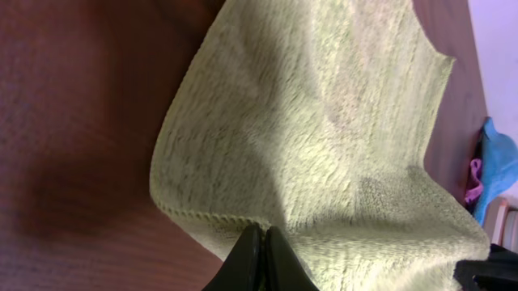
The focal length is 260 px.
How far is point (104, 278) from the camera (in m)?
0.109
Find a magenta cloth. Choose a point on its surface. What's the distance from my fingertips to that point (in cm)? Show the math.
Where the fingertips would meet: at (258, 238), depth ≈ 9.5 cm
Magenta cloth: at (475, 187), depth ≈ 52.7 cm
Forward = object depth − fingertip depth = 52.7 − 9.5 = 43.2 cm
Right of the fingertips ≈ 43.7 cm
Down from the fingertips ≈ 5.0 cm
Straight-line distance = √(forward² + right² + down²) = √(43.2² + 43.7² + 5.0²) = 61.7 cm
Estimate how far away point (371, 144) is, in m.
0.237
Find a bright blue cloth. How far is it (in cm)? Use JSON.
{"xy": [498, 179], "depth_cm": 53.5}
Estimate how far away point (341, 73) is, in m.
0.194
